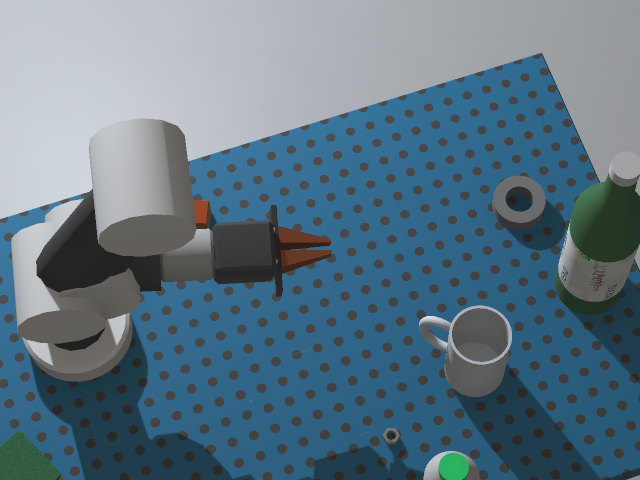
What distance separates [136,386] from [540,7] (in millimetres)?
1381

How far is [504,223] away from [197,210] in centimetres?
35.2

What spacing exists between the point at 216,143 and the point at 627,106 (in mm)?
710

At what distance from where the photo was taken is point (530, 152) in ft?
6.408

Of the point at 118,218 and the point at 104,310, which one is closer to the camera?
the point at 118,218

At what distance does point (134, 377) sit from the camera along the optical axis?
1852mm

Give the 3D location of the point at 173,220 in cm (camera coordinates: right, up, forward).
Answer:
(-13.4, 1.8, 152.8)

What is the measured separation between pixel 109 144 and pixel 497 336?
1.664 feet

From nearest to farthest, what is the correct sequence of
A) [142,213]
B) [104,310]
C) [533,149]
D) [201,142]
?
[142,213] → [104,310] → [533,149] → [201,142]

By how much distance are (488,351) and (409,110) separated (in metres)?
0.317

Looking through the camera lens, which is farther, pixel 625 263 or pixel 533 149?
pixel 533 149

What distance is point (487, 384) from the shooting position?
1.800m

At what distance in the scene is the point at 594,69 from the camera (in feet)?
9.516

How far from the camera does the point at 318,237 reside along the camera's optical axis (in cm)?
175.6

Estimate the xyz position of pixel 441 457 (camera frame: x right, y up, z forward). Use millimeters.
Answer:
(124, -222, 1701)

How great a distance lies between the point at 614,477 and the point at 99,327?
574mm

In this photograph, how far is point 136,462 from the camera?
71.35 inches

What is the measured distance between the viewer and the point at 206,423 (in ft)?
5.999

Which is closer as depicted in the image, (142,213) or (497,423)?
(142,213)

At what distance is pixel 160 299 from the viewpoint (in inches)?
74.37

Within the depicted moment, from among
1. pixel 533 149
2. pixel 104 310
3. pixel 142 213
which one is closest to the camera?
pixel 142 213

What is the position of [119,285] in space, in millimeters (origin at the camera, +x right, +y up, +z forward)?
(-203, -46, 1685)

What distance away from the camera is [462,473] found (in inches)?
65.58
